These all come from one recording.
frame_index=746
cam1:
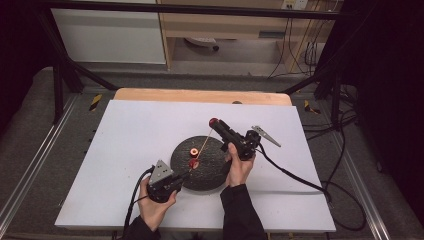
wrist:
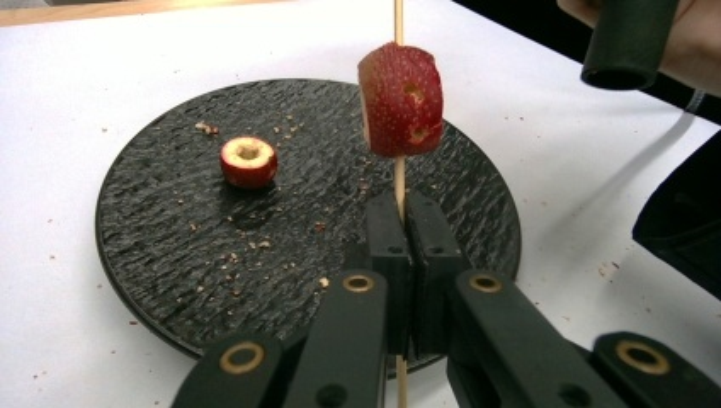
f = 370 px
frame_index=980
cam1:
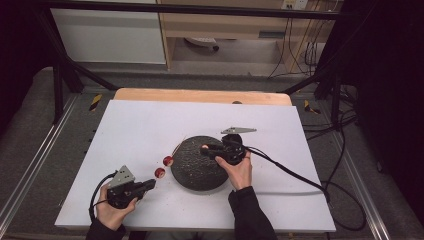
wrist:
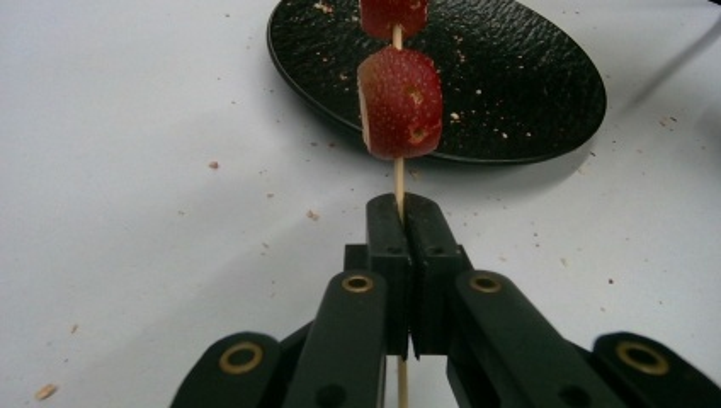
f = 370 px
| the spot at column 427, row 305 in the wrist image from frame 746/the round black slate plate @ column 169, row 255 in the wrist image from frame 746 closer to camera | spot at column 427, row 305 in the wrist image from frame 746 |
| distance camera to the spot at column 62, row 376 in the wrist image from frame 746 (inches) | 5.3 |
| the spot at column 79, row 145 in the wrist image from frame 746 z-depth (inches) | 8.6 |
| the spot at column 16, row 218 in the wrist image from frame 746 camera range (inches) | 7.0 |
